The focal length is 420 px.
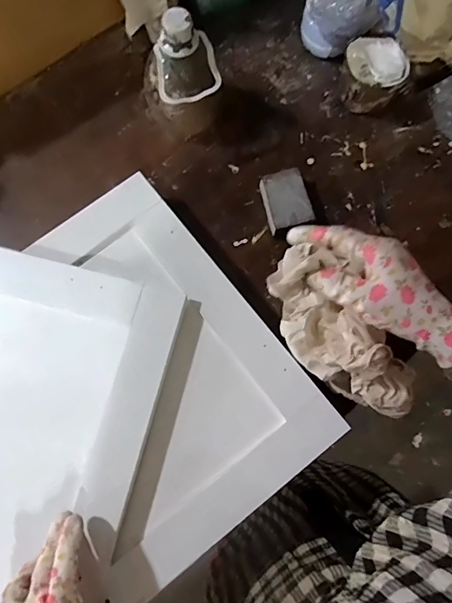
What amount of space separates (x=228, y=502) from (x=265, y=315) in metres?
0.206

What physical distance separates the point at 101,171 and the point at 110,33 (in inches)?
7.29

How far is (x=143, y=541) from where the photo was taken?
36.6 cm

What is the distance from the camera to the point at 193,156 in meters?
0.525

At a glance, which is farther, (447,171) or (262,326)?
(447,171)

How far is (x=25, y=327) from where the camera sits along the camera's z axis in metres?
0.413

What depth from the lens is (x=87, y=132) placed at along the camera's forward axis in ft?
1.739

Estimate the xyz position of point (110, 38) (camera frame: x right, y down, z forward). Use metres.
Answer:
(-0.146, -0.329, 0.562)

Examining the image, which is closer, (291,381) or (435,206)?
(291,381)

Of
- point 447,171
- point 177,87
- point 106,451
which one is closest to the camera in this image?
point 106,451

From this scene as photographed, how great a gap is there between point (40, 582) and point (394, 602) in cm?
26.4

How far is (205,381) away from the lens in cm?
41.4

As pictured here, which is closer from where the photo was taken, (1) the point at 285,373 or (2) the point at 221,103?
(1) the point at 285,373

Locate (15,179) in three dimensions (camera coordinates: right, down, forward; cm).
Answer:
(-24.7, -14.1, 50.7)

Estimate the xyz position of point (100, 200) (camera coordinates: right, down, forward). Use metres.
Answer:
(-0.135, -0.106, 0.463)

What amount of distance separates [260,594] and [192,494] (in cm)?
13.3

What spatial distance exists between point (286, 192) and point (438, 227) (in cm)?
18.6

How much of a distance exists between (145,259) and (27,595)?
314mm

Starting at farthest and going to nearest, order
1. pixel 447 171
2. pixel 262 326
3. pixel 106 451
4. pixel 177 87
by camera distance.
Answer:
pixel 447 171
pixel 177 87
pixel 262 326
pixel 106 451

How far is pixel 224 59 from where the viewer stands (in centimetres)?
57.3

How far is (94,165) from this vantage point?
0.522 meters

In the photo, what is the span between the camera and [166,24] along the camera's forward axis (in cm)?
43.6

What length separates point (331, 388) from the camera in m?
0.438
